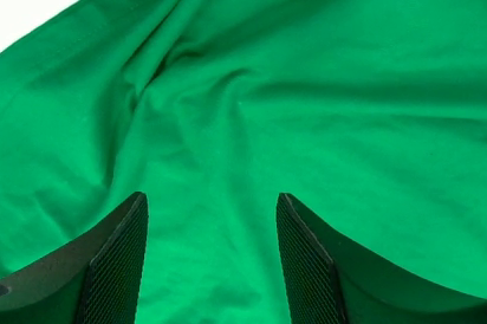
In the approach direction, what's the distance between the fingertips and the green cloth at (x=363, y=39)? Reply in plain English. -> Roughly 117 millimeters ahead of the tips.
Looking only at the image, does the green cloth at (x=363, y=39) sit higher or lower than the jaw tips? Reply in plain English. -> In the image, the green cloth at (x=363, y=39) appears higher than the jaw tips.
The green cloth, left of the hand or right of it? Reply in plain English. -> That's right.
